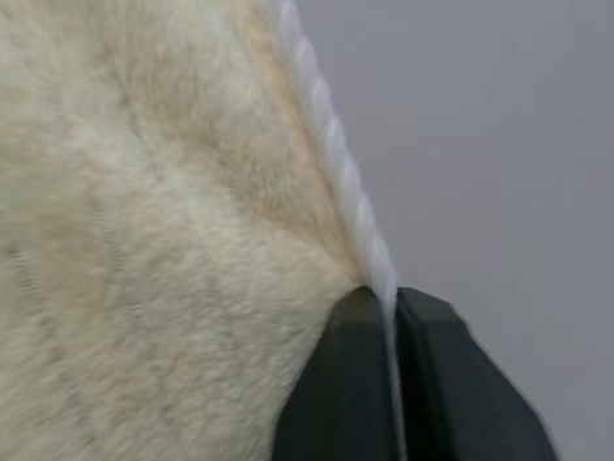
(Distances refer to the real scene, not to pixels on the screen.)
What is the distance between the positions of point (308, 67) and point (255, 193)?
0.029 metres

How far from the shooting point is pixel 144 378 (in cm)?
7.8

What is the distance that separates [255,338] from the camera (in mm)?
84

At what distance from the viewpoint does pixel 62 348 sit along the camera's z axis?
75 millimetres

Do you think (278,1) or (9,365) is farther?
(278,1)

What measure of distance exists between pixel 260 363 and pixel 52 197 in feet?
0.133

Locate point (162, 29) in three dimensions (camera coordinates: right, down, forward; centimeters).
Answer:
(-2.3, -3.2, 8.4)

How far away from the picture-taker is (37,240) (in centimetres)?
7.6

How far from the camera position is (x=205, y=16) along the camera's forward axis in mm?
87

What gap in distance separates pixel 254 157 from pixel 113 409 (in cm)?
4.5

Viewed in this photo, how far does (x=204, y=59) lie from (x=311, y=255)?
0.121 ft

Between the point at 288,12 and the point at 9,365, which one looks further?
the point at 288,12

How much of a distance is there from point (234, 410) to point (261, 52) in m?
0.062

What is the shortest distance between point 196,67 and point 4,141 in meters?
0.030

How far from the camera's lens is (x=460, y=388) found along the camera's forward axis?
0.218 ft

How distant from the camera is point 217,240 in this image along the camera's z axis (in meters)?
0.084

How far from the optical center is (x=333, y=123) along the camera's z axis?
0.098 metres

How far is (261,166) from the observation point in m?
0.089

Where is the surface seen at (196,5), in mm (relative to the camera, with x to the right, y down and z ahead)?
(-18, -37, 87)

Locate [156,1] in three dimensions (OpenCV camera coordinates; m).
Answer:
(-0.024, -0.037, 0.085)
